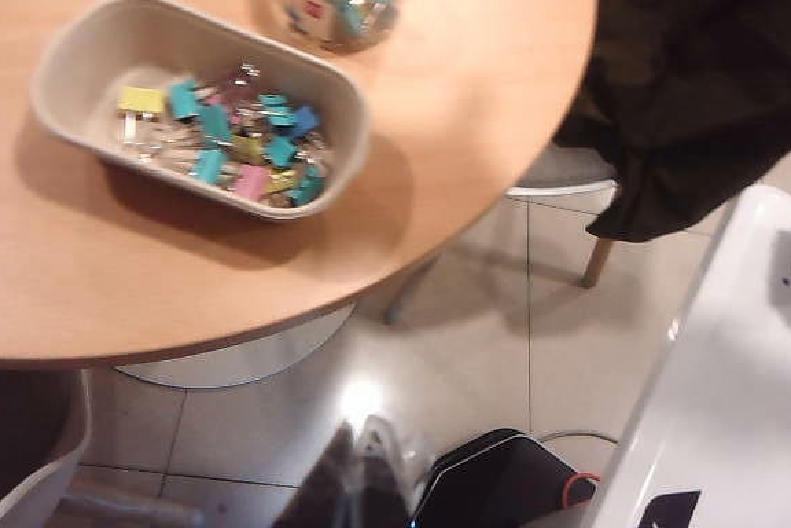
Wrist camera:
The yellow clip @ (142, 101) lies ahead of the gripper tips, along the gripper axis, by 12.2in.
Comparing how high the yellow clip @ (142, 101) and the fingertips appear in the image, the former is higher.
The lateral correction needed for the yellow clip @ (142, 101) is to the left.
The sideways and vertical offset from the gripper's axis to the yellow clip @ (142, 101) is 6.5in to the left and 2.3in down.
